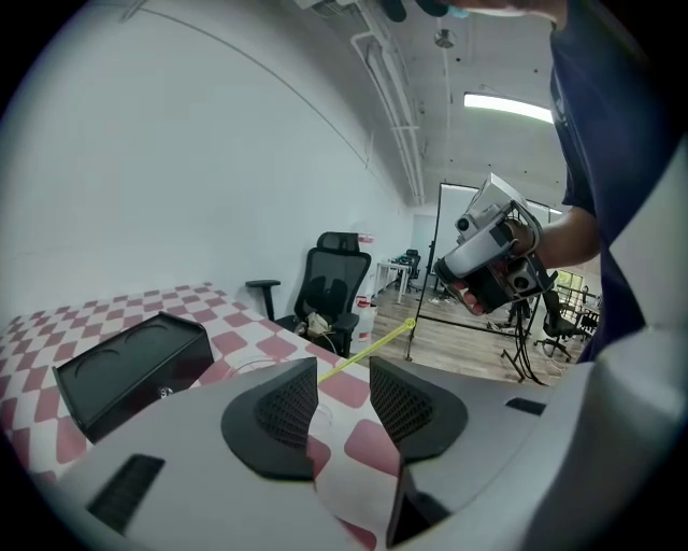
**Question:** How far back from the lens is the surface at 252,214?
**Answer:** 83.2 cm

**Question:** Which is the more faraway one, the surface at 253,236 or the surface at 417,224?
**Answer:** the surface at 417,224

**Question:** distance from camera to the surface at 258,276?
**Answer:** 94.7 cm

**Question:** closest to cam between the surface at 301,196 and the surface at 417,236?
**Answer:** the surface at 301,196

